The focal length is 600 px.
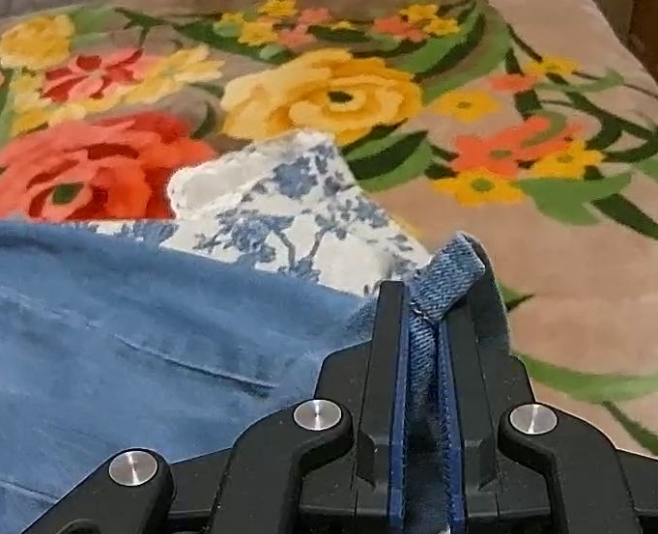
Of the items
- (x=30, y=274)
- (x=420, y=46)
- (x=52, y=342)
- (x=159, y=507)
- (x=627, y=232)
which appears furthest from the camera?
(x=420, y=46)

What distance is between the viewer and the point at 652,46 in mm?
1542

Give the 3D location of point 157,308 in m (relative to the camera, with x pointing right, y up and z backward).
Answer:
(-0.070, -0.019, -0.238)

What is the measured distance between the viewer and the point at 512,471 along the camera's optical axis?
77mm

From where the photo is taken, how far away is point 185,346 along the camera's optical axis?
0.226m

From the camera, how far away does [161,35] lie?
109.9 centimetres

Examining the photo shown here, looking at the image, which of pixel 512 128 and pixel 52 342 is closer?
pixel 52 342

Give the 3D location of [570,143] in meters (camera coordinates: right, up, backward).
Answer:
(0.313, 0.155, -0.717)

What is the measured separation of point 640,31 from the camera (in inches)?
63.55

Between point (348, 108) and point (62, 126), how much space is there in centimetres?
47.9

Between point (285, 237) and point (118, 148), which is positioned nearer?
point (285, 237)

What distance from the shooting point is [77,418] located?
199mm

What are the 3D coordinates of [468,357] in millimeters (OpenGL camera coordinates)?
(23, -16, -97)

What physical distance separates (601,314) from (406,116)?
412 mm

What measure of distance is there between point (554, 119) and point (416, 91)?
0.212 m

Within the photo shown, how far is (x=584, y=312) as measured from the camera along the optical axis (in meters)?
0.535

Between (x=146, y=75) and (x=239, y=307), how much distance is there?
891 millimetres

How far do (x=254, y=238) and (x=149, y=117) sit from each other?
0.700 metres

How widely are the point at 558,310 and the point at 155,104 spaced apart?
2.282 ft

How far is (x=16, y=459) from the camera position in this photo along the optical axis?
18.4cm

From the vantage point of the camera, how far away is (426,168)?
0.723 metres

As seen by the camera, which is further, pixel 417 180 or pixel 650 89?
pixel 650 89

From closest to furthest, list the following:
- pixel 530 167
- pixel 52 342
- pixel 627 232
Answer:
pixel 52 342, pixel 627 232, pixel 530 167
